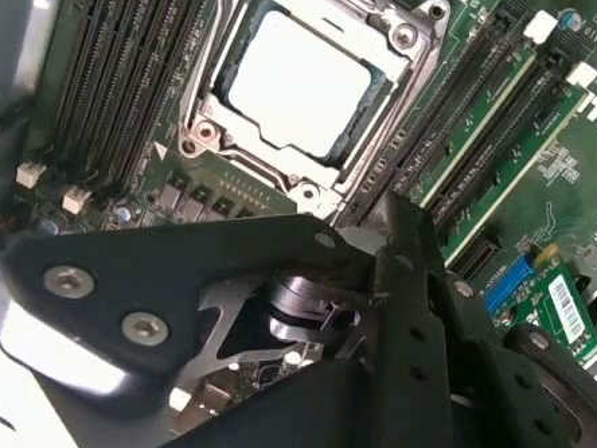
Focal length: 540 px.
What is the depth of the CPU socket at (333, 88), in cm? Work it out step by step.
Physical size ≈ 7.6 cm
Edges: (208, 36), (403, 117)
Apparent size = √((403 − 208)² + (117 − 36)²) = 211 px
Depth = focal length × physical size ÷ apparent size = 540 × 7.6 ÷ 211 = 19.5 cm
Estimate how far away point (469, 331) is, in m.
0.114
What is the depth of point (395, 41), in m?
0.182
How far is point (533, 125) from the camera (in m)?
0.186
